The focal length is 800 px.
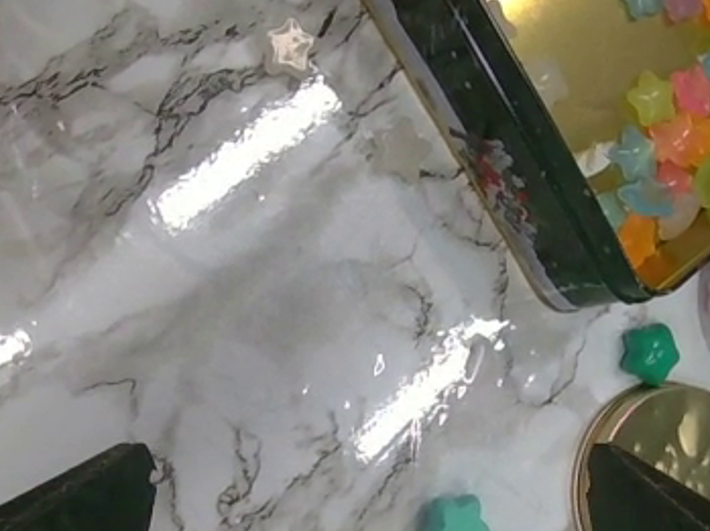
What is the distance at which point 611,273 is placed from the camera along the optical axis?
0.825 ft

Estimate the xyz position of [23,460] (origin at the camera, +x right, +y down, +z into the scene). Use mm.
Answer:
(-97, 57, 231)

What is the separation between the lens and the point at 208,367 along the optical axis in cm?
25.3

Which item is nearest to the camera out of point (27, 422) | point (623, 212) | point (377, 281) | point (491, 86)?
point (27, 422)

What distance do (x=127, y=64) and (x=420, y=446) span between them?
0.511ft

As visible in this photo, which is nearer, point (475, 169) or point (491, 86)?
point (491, 86)

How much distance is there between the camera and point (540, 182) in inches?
10.13

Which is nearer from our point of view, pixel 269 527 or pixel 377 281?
pixel 269 527

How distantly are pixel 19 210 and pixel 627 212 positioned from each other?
210mm

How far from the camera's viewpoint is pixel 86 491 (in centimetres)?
11.8

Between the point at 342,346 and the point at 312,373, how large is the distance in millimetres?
14

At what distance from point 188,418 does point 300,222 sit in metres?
0.073

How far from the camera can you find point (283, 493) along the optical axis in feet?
0.835

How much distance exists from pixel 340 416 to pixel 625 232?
12.8cm

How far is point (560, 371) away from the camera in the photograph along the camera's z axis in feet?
0.969

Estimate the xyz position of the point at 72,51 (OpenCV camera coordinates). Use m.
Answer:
(-0.085, -0.064, 0.253)

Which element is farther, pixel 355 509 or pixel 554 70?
pixel 554 70

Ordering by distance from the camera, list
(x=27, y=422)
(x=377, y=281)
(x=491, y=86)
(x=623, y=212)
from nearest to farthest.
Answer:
(x=27, y=422) → (x=491, y=86) → (x=377, y=281) → (x=623, y=212)

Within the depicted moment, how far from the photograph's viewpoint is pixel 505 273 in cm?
29.3

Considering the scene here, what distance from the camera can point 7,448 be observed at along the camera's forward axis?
230 millimetres

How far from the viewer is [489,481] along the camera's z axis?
0.280 meters

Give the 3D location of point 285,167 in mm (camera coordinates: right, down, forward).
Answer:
(-23, -32, 270)

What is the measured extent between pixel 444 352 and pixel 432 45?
0.103 meters
